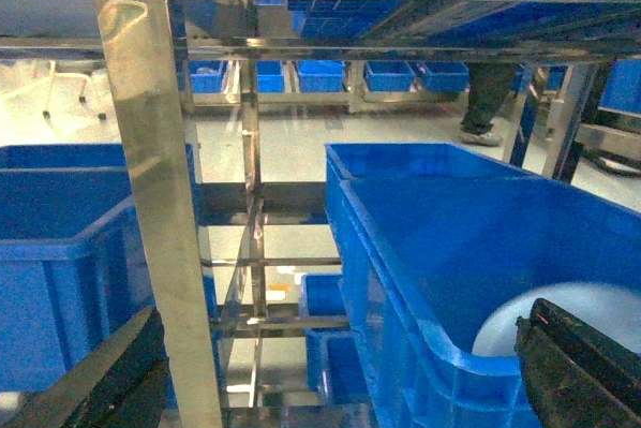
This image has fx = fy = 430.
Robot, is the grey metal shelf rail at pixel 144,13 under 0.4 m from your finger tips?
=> yes
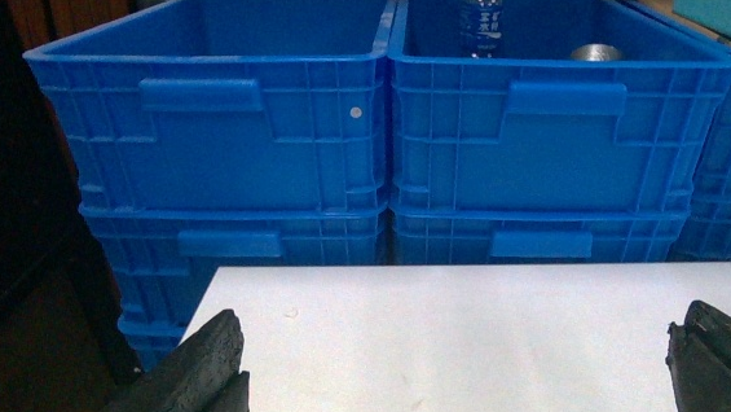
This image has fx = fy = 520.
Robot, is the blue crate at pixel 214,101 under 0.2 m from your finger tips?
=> no
